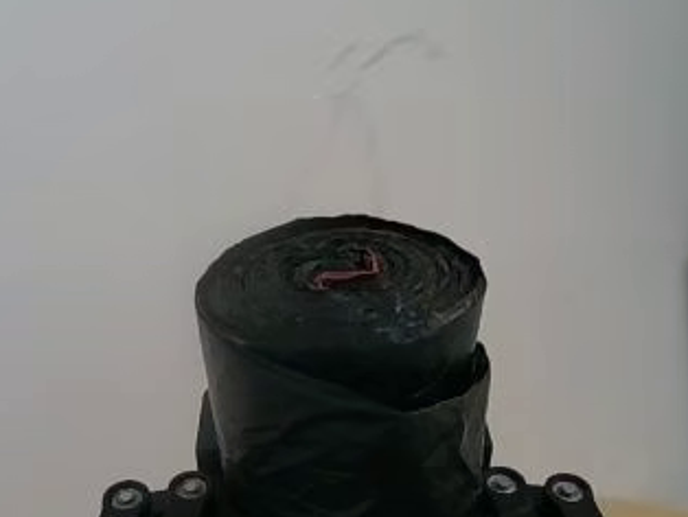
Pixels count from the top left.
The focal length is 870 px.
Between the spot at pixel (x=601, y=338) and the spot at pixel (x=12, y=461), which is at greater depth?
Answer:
the spot at pixel (x=601, y=338)
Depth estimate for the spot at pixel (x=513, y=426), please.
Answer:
approximately 726 millimeters
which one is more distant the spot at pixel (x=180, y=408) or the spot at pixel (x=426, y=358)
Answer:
the spot at pixel (x=180, y=408)
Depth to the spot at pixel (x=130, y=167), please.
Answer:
approximately 458 millimeters
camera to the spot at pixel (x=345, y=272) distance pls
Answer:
approximately 144 millimeters
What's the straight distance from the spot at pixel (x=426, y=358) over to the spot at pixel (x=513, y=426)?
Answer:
approximately 624 millimeters
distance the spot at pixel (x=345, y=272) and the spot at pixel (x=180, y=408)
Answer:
approximately 354 millimeters
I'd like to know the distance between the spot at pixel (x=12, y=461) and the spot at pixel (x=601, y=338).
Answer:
approximately 591 millimeters
